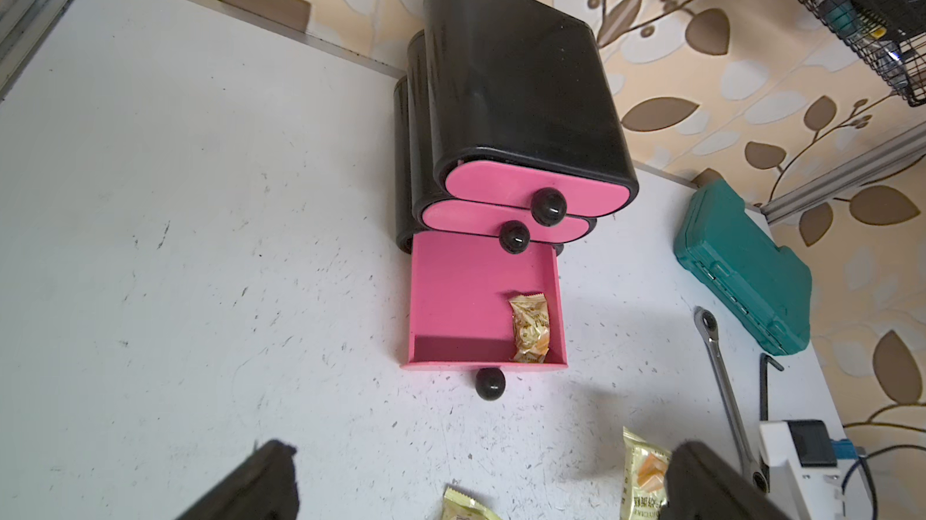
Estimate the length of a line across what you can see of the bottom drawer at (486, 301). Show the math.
True size ~ 16.7 cm
Edge pixels: (411, 299), (561, 303)
Size in the image = sqrt((561 - 411)**2 + (303 - 299)**2) = 150 px
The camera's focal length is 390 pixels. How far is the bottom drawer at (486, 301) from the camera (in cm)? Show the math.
Distance from the camera = focal length * true size / size in the image = 390 * 16.7 / 150 = 43.4 cm
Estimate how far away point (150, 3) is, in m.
0.412
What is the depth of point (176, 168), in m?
0.358
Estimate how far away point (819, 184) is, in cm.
77.0
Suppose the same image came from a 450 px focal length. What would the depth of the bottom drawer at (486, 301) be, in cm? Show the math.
Distance from the camera = focal length * true size / size in the image = 450 * 16.7 / 150 = 50.1 cm
